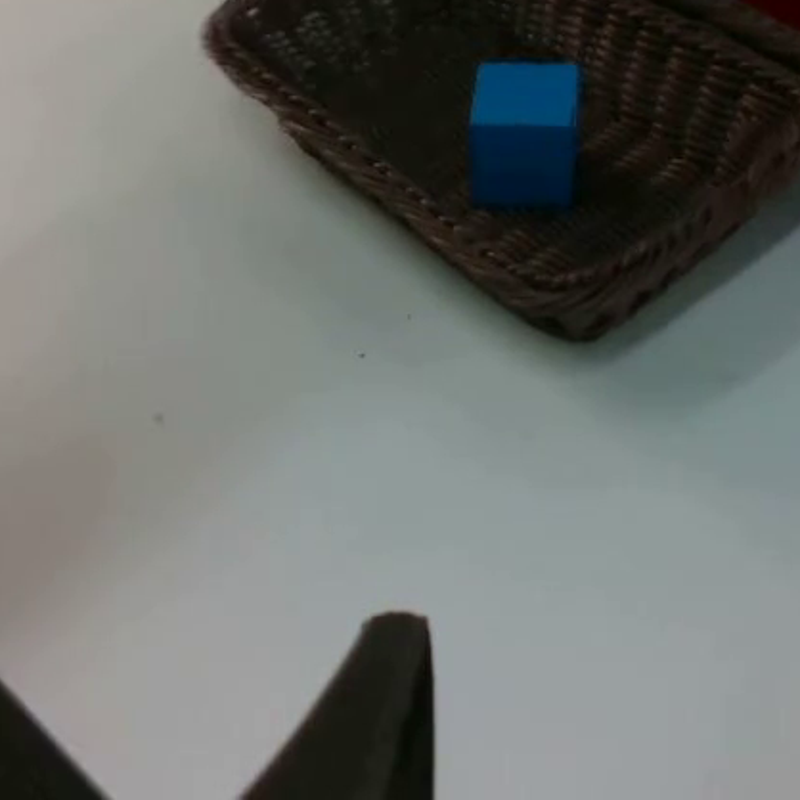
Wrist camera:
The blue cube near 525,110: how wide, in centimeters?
5.0
